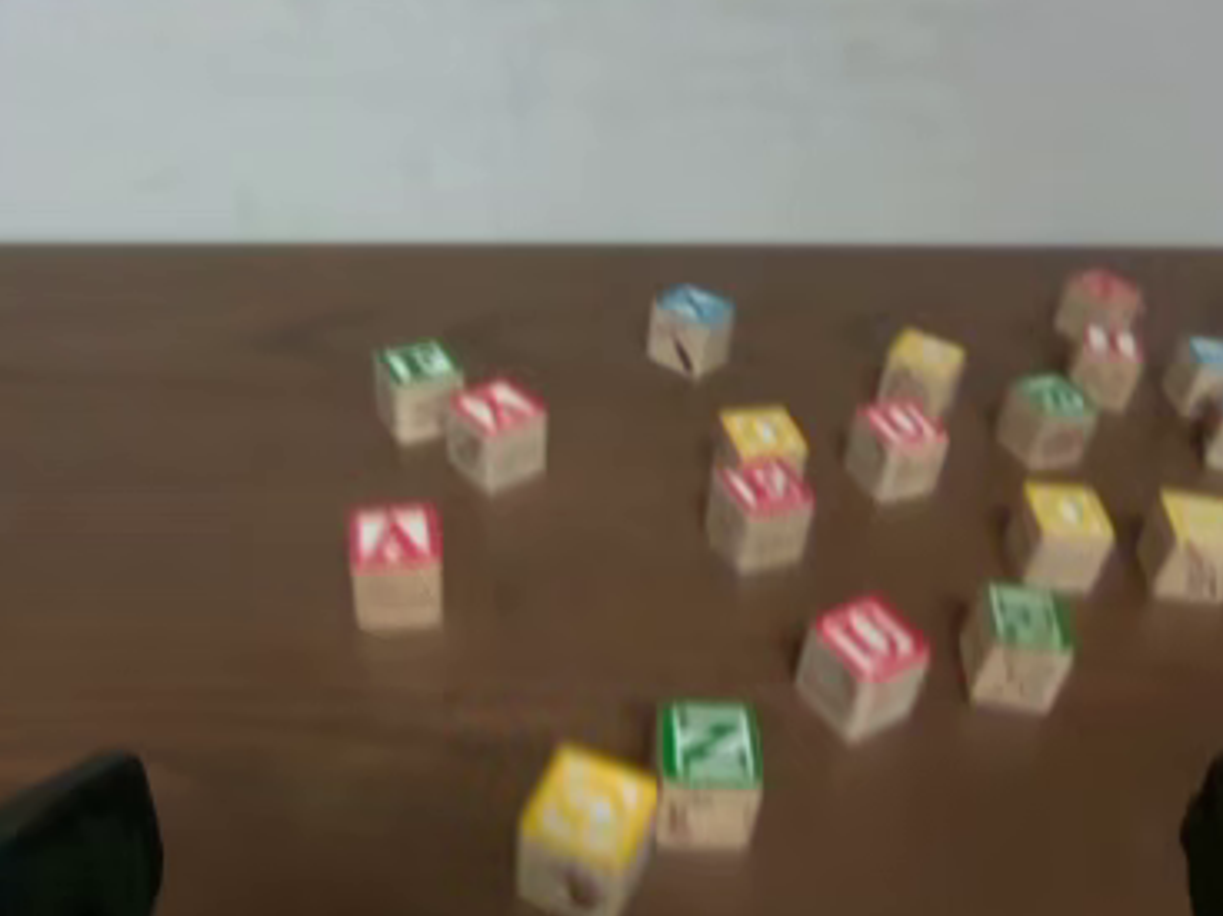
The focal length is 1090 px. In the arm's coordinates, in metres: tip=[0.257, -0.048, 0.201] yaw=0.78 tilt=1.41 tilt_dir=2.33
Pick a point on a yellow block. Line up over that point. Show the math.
Yellow block: pixel (594, 801)
Where the gripper would land: below the image
Error right in the image ~ 0.002 m
Error up in the image ~ 0.124 m
Image right, in the arm's axes = (cos(yaw), sin(yaw)) = (cos(0.78), sin(0.78)) = (0.711, 0.703)
Image up, in the arm's axes = (-sin(yaw), cos(yaw)) = (-0.703, 0.711)
Move = error right * image right + error up * image up = 0.002 * (0.711, 0.703) + 0.124 * (-0.703, 0.711) = (-0.086, 0.090) m
New position = tip + move = (0.257, -0.048) + (-0.086, 0.090) = (0.171, 0.042) m
Distance to move = sqrt((-0.086)**2 + 0.090**2) = 0.124 m
Lined up already (within 0.02 m)? 0.124 >= 0.02, so no
